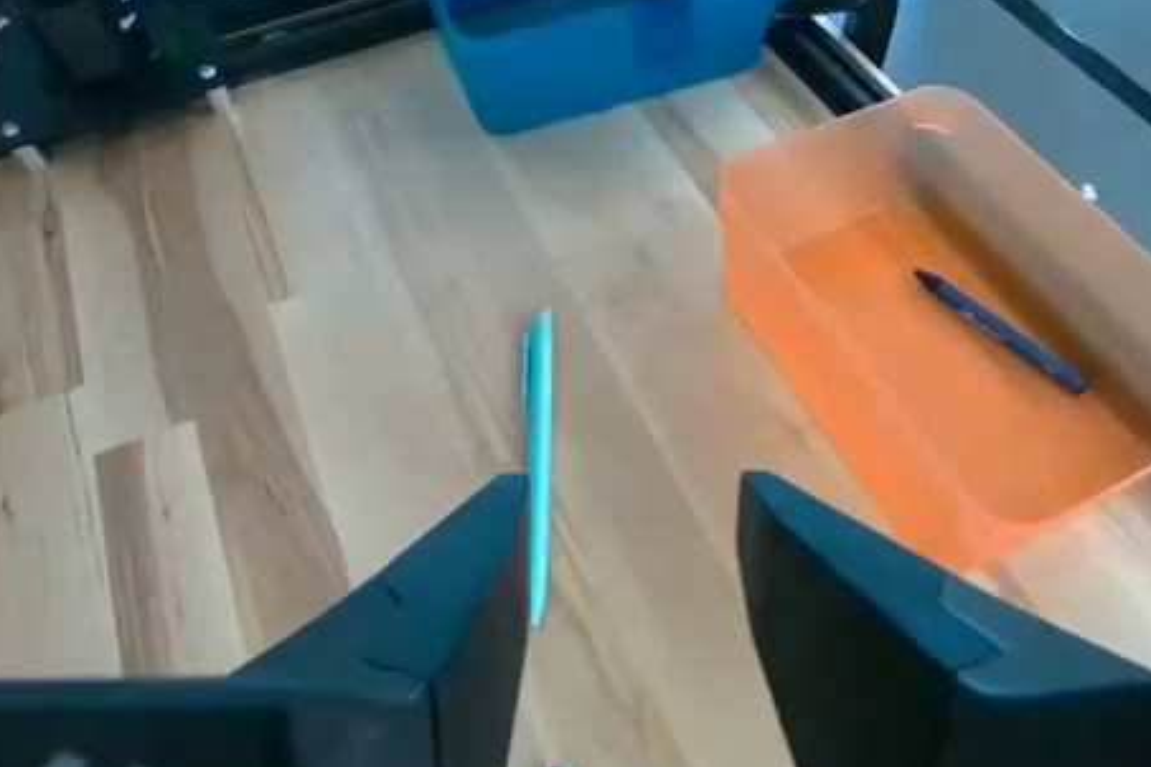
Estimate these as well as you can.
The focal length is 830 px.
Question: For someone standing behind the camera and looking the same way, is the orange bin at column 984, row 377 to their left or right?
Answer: right

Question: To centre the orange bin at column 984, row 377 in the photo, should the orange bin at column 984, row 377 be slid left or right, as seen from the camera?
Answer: left

